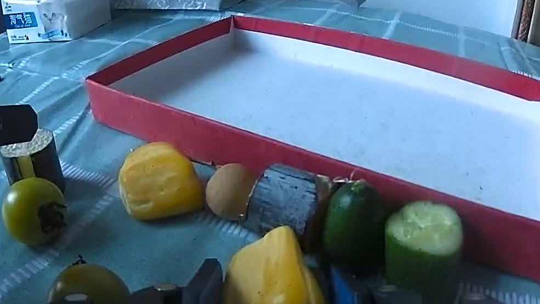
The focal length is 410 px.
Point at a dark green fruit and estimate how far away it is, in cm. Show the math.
Location: (353, 226)
Opposite edges: (323, 223), (384, 231)
Span in the image = sqrt((384 - 323)^2 + (231 - 223)^2) = 62 px
Real span: about 2.5 cm
Distance = focal length * real span / span in the image = 410 * 2.5 / 62 = 16.5 cm
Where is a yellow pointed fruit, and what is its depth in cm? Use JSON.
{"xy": [271, 294], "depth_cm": 11.7}
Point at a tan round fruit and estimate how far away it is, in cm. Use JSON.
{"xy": [231, 190], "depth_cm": 18.9}
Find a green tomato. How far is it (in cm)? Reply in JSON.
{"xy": [35, 210], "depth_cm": 16.8}
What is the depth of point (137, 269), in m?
0.173
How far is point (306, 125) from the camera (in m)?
0.270
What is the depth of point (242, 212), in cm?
19.0
